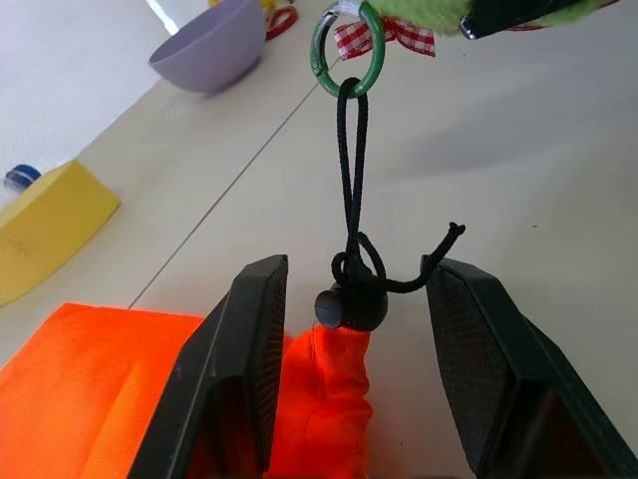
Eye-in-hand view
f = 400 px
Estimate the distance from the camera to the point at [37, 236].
It's 299 millimeters away.
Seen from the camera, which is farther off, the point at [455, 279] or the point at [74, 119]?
The point at [74, 119], by depth.
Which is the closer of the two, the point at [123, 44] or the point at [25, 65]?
The point at [25, 65] is closer to the camera.
